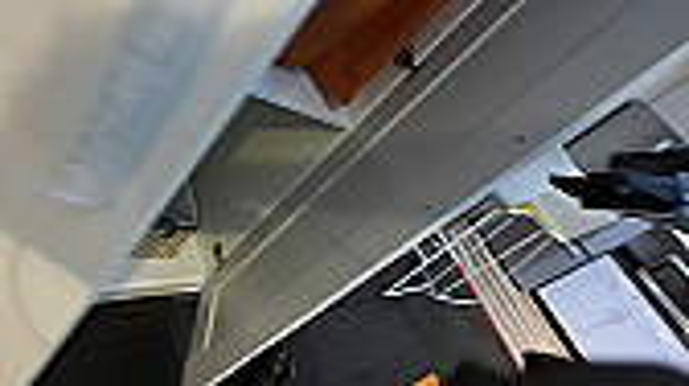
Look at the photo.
closer one? the spot at pixel (x=613, y=322) / the spot at pixel (x=194, y=346)
=> the spot at pixel (x=194, y=346)
is the camera less than 800 mm away from the spot at pixel (x=358, y=232)
=> yes
Which is further off, the spot at pixel (x=469, y=301) or the spot at pixel (x=120, y=318)?
=> the spot at pixel (x=469, y=301)
